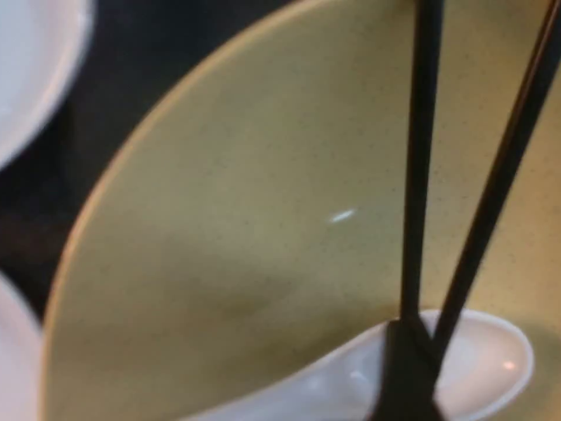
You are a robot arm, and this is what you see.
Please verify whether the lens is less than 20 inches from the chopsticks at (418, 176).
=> yes
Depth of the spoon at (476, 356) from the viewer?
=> 7.4 inches or so.
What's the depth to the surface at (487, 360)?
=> Approximately 7.4 inches.
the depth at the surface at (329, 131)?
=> Approximately 6.4 inches.
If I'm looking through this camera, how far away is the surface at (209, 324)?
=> Somewhere near 7.1 inches.
